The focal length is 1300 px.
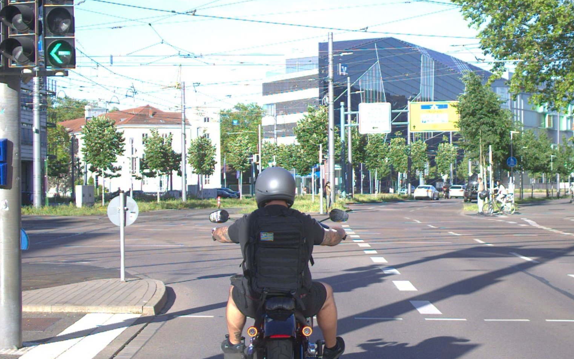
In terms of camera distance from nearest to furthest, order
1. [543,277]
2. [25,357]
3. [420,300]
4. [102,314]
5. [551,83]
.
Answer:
[25,357] < [102,314] < [420,300] < [543,277] < [551,83]

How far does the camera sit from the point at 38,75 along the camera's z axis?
1104cm

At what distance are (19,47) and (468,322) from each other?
5919 millimetres

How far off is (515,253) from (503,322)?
1250 centimetres

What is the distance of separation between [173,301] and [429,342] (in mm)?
4234

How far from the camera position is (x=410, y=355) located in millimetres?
11356

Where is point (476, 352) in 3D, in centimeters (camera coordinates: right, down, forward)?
(170, 155, 1163)

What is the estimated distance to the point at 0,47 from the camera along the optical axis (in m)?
10.9

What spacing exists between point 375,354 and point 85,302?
4.43 metres

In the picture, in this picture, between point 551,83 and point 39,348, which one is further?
point 551,83

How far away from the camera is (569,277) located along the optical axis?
20.1 metres

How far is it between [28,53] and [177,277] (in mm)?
9293

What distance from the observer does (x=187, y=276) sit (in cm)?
1993

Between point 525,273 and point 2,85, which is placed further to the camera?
point 525,273

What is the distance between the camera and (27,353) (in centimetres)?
1112

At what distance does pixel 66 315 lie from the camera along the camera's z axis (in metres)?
14.1

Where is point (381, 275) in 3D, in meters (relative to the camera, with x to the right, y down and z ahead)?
(1.49, 1.50, 20.50)

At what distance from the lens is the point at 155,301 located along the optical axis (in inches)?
586

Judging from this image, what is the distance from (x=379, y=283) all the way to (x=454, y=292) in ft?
4.93

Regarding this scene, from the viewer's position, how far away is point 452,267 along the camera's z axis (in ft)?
72.6

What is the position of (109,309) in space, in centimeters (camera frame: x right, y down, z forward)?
(-196, 143, 1431)

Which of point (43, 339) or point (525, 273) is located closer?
point (43, 339)

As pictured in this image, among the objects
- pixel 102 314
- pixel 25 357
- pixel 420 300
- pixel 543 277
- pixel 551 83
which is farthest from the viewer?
pixel 551 83
